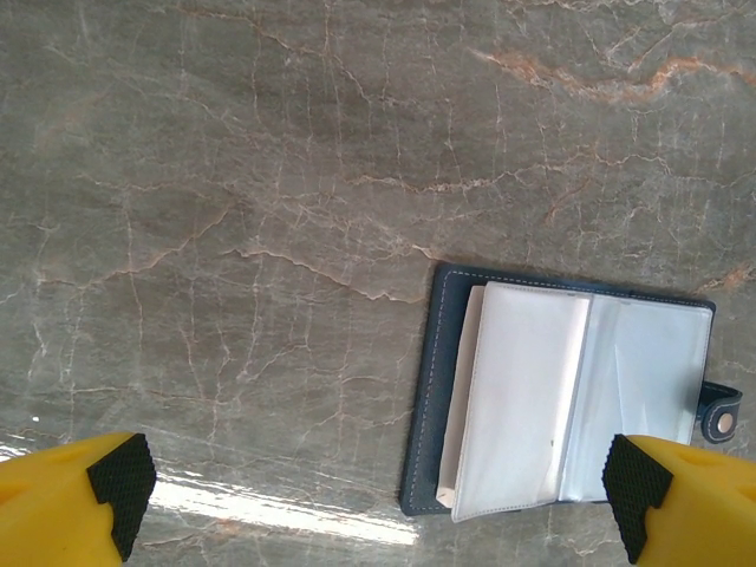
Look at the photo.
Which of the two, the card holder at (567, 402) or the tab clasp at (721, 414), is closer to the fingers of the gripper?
The card holder
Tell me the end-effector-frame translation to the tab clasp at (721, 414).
0.159 m to the right, 0.075 m down, 0.099 m forward
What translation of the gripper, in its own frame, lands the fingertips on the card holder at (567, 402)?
0.082 m to the right, 0.062 m down, 0.091 m forward
